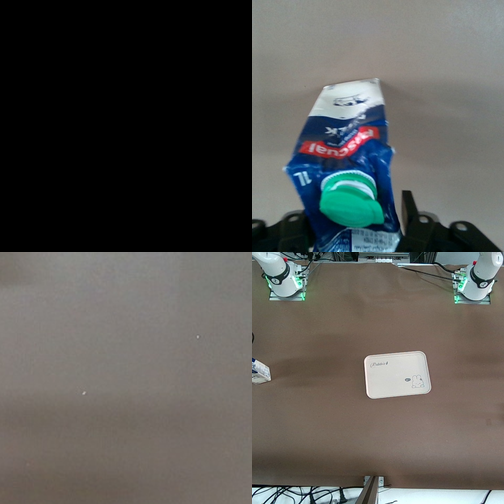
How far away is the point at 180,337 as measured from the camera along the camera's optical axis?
540mm

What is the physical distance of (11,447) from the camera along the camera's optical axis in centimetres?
53.6

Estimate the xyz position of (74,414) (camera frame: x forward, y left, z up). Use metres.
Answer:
(0.539, 0.055, -0.039)

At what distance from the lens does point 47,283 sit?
51.7cm

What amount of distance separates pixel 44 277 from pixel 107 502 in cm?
25.1

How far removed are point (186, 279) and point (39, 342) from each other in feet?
0.538

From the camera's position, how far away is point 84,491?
55.2 cm

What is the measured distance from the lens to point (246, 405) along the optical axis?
1.833 ft

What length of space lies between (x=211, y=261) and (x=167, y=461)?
0.216 m

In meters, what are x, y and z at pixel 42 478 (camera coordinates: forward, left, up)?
(0.545, 0.092, -0.110)

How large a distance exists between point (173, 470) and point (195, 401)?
0.263 ft

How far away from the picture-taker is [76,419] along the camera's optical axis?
54.0 cm

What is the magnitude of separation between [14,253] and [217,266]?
207mm

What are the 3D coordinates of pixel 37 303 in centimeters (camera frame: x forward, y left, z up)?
(51.8, 9.2, 7.6)

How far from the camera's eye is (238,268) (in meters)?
0.537

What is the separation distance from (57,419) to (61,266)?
0.522 ft

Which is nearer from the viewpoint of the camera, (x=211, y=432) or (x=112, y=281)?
(x=112, y=281)

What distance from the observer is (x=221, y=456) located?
1.851 feet

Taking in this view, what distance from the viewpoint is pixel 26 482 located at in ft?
1.783
